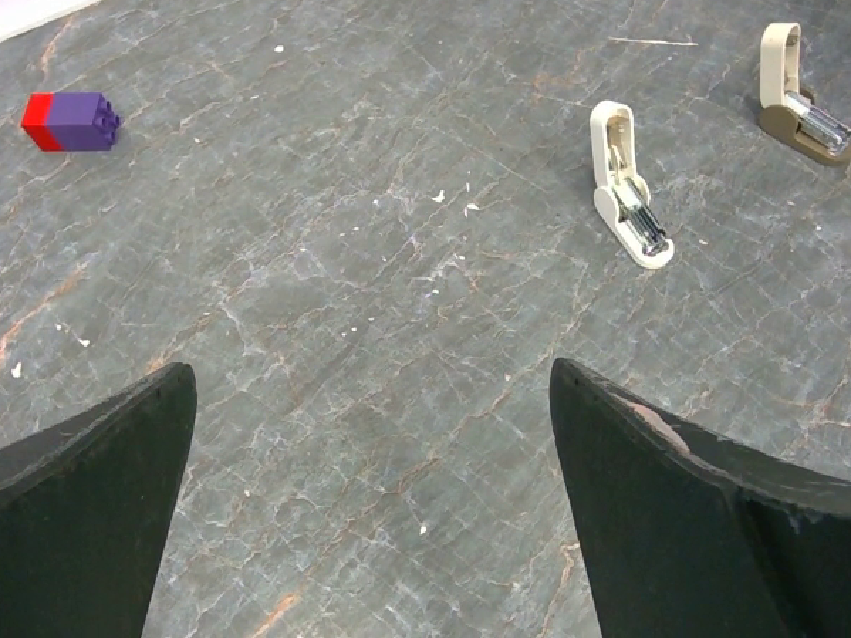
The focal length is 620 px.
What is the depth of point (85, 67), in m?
0.53
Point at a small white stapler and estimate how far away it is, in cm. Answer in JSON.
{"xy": [621, 189], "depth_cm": 41.2}
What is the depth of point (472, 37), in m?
0.51
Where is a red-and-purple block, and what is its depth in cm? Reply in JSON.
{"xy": [68, 122], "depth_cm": 45.9}
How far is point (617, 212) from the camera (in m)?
0.41
